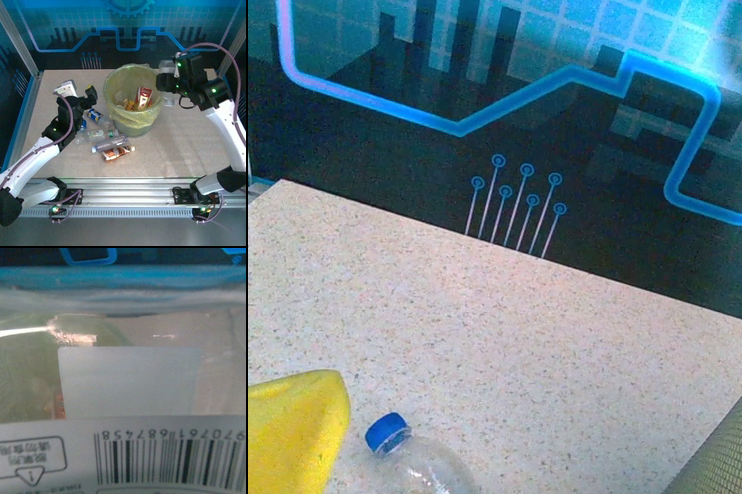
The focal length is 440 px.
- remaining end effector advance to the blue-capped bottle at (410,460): 0.14 m
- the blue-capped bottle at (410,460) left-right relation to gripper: Left
